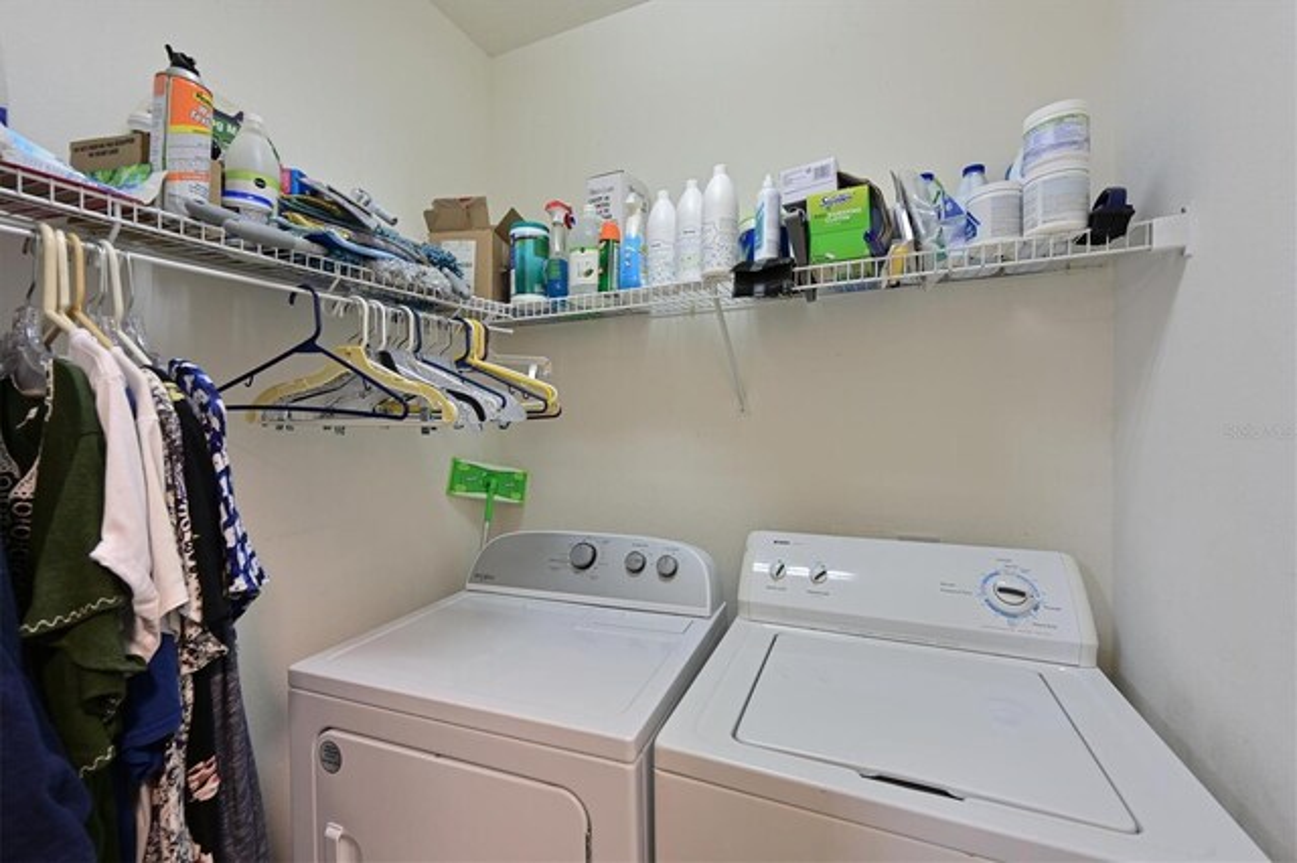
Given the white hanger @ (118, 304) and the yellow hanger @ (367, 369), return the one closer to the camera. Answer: Pretty sure it's the white hanger.
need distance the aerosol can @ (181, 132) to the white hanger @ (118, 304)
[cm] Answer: Roughly 31.2 cm.
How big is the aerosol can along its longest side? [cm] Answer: Roughly 25.5 cm at its longest.
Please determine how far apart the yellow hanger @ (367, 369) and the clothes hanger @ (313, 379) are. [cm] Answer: Looks like 13.3 cm.
